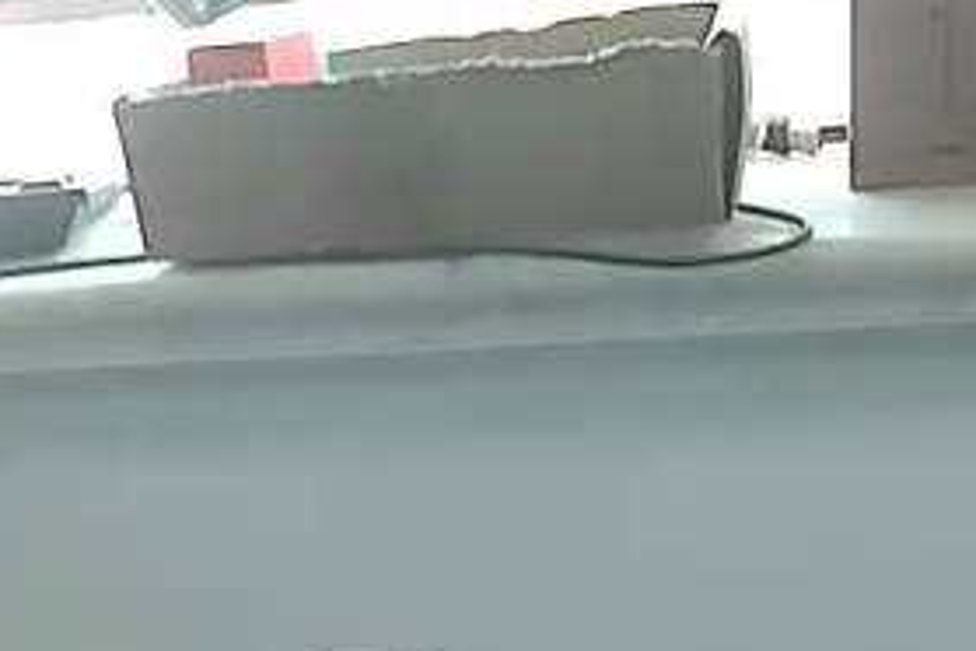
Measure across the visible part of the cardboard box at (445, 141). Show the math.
Physical size ≈ 18.2 cm
Endpoints: (129, 173), (745, 111)
Size in the image = √((745 − 129)² + (173 − 111)²) = 619 px
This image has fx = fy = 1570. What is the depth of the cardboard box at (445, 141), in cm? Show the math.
Distance = focal length × physical size / size in the image = 1570 × 18.2 / 619 = 46.2 cm
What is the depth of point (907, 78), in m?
0.481
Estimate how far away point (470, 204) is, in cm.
44.8
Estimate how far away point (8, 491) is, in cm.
54.1
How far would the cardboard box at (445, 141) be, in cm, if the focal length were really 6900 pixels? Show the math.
Distance = focal length × physical size / size in the image = 6900 × 18.2 / 619 = 202.9 cm
